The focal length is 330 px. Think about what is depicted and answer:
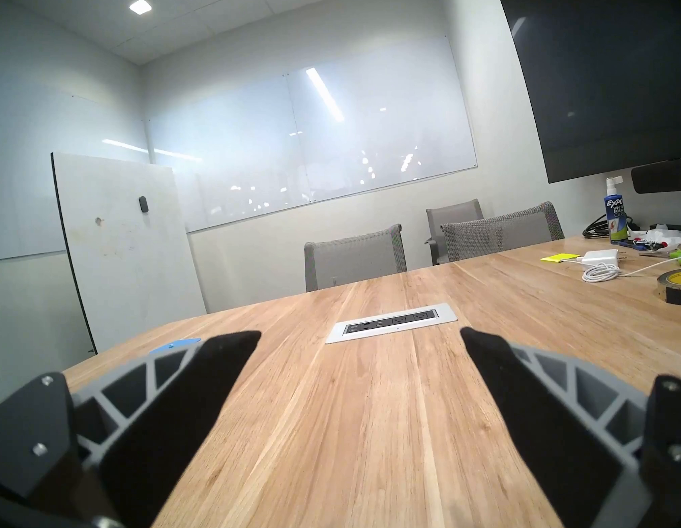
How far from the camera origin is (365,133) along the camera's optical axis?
2.882 m

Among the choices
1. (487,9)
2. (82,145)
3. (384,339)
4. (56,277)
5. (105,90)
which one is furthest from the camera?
(105,90)

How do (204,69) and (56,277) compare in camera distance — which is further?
(204,69)

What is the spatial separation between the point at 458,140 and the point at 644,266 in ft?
8.147

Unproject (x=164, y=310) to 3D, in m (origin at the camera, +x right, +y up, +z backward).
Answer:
(-1.432, -0.375, -2.616)

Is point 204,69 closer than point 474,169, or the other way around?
point 474,169

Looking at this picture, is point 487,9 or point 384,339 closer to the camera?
point 384,339

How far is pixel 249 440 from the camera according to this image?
1.161ft

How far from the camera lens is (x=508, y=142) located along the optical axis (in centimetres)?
199.5

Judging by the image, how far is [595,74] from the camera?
31.79 inches

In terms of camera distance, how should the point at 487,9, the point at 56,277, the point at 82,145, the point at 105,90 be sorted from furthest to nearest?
the point at 105,90 → the point at 82,145 → the point at 56,277 → the point at 487,9

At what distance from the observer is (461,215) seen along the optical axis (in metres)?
2.721

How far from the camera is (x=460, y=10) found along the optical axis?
2158 millimetres

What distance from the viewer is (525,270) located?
797 mm

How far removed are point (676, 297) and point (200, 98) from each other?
145.97 inches

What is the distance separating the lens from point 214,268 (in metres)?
3.298

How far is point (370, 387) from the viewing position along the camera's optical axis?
41.4 cm

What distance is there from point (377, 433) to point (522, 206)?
2.147m

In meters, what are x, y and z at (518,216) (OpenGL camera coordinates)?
(0.692, 0.182, -1.209)

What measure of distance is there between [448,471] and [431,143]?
2.928 meters

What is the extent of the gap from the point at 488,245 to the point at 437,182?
1.783m

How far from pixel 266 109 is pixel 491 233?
101.38 inches

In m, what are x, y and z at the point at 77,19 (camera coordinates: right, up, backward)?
(-2.184, 1.969, -2.088)
